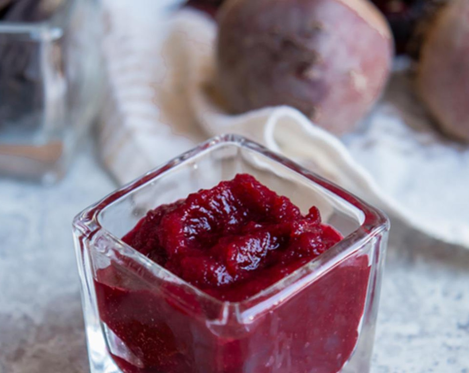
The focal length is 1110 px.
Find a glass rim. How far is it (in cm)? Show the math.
Pixel: (272, 291)
Edges: (77, 216), (384, 230)
Size in pixels = sqrt((384 - 77)^2 + (230 - 216)^2) = 307 px
Physical size: about 7.3 cm
Depth = focal length * physical size / size in pixels = 1110 * 7.3 / 307 = 26.4 cm
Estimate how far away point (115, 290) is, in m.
0.261
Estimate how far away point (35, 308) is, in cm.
31.9
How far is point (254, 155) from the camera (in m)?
0.299
